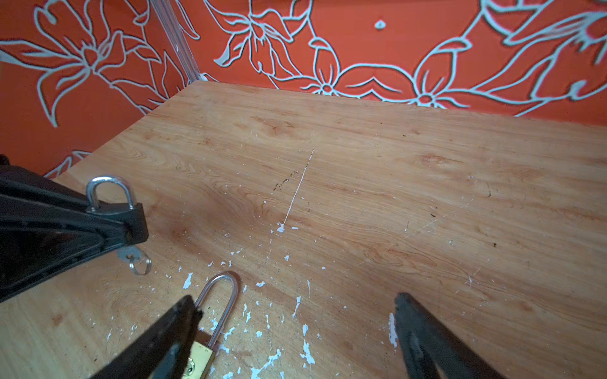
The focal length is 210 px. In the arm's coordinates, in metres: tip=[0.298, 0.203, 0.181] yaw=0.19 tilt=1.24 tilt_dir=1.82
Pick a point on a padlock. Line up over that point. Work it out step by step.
Padlock: at (201, 358)
Going straight down, the gripper lands at: (323, 358)
Offset right in the image ≈ -0.123 m
Offset up in the image ≈ 0.001 m
Image right, in the arm's axes = (cos(yaw), sin(yaw)) = (cos(0.19), sin(0.19)) = (0.982, 0.189)
Image up, in the arm's axes = (-sin(yaw), cos(yaw)) = (-0.189, 0.982)
Move = offset right × image right + offset up × image up = -0.123 × (0.982, 0.189) + 0.001 × (-0.189, 0.982) = (-0.121, -0.022) m
Target = tip + move = (0.298, 0.203) + (-0.121, -0.022) = (0.177, 0.181) m
Length of the move = √((-0.121)² + (-0.022)²) = 0.123 m
Lined up before moving (within 0.02 m)? 0.123 ≥ 0.02, so no
